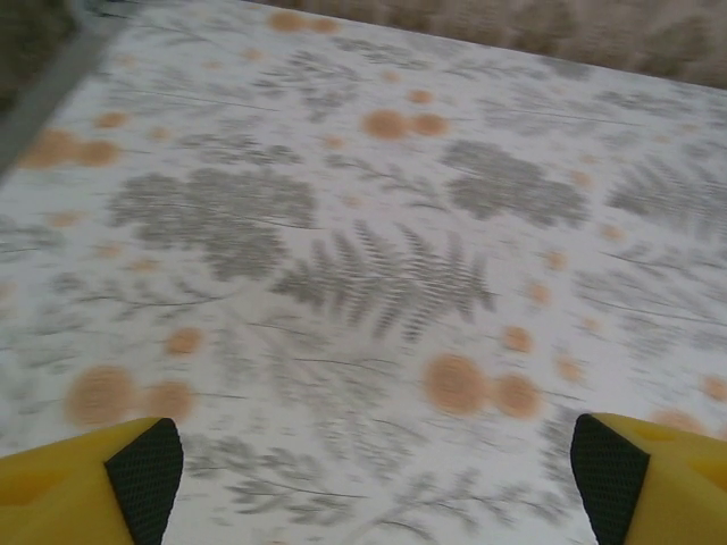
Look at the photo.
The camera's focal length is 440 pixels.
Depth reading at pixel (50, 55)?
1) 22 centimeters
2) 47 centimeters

2

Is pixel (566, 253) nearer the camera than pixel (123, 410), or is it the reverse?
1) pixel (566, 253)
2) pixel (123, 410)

2

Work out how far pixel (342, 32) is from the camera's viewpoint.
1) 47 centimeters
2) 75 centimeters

1

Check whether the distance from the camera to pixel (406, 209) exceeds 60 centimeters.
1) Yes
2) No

2

